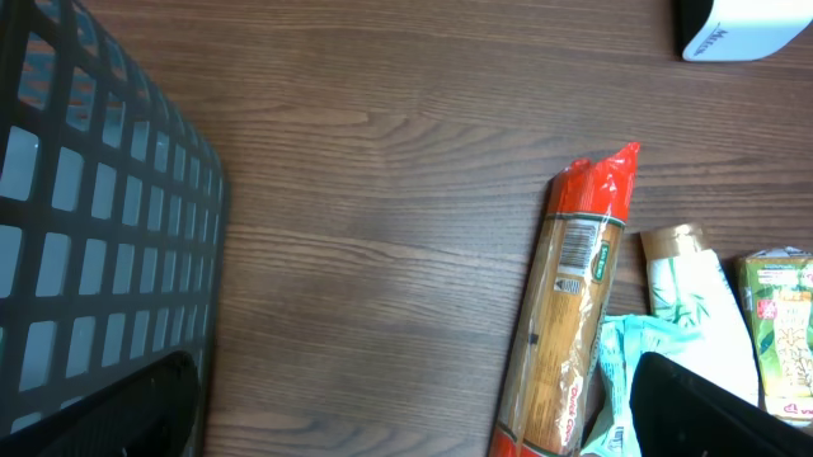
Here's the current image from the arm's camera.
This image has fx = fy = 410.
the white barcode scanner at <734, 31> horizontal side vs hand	right
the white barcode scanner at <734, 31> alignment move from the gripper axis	right: 28.4 cm, then up: 7.1 cm
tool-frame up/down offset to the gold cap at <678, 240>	down: 8.7 cm
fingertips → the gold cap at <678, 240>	33.7 cm
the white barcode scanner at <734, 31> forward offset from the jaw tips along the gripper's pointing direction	32.6 cm
